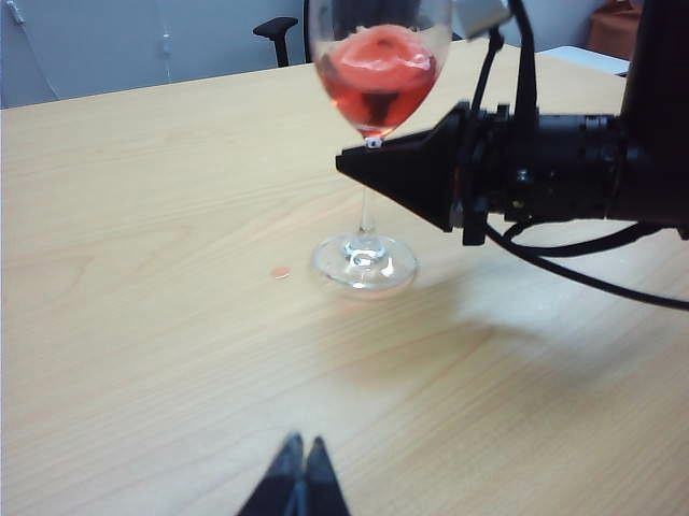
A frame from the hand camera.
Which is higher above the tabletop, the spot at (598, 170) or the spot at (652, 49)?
spot at (652, 49)
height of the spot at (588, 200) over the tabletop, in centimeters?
9.4
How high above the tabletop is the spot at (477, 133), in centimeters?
11.6
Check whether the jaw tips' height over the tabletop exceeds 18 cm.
No.
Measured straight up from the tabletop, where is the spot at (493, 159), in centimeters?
10.7
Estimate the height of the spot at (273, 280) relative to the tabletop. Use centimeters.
0.0
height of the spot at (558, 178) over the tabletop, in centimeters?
10.3
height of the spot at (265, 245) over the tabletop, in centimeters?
0.0
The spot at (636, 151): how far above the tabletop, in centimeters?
11.9
